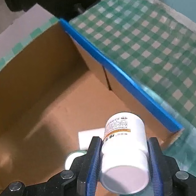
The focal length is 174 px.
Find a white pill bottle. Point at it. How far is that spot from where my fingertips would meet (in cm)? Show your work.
Where the fingertips would meet: at (125, 146), depth ≈ 12.9 cm
White pill bottle: at (126, 150), depth ≈ 9.3 cm
Ahead = object depth - fingertip depth = 9.3 - 12.9 = -3.6 cm
Right of the fingertips ≈ 0.0 cm
Down from the fingertips ≈ -0.8 cm
Straight-line distance = √(ahead² + right² + down²) = √((-3.6)² + 0.0² + (-0.8)²) = 3.7 cm
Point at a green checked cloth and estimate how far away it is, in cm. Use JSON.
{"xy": [188, 74], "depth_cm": 65.3}
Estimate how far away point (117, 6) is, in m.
0.84
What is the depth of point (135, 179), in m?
0.09
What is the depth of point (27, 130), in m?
0.28
